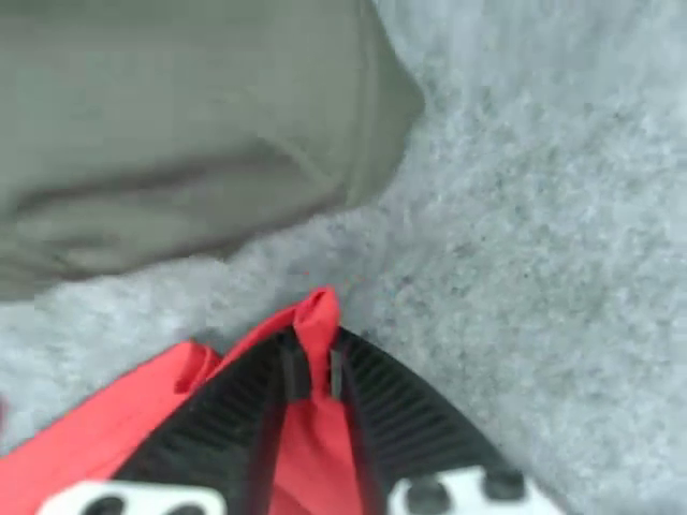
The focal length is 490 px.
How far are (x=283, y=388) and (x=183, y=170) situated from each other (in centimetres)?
6.0

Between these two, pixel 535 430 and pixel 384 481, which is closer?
pixel 384 481

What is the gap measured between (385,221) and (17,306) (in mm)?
107

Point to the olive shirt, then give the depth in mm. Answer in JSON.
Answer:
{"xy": [183, 128], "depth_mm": 119}

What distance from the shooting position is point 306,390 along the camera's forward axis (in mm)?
126

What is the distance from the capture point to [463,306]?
160 mm

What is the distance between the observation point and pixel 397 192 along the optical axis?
0.476 feet

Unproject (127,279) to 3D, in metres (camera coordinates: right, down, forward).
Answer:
(-0.060, 0.007, 0.141)

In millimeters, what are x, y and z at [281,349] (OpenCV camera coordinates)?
(-13, 24, 123)

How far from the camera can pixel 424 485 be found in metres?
0.08

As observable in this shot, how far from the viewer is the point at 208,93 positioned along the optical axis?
0.12 m

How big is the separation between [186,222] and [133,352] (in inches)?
1.86

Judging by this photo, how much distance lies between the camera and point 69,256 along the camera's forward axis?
0.415 feet

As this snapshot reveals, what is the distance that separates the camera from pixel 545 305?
163 mm

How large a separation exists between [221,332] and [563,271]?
111mm

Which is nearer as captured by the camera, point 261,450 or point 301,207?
point 261,450

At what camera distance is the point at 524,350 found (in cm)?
16.8

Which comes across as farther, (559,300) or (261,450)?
(559,300)
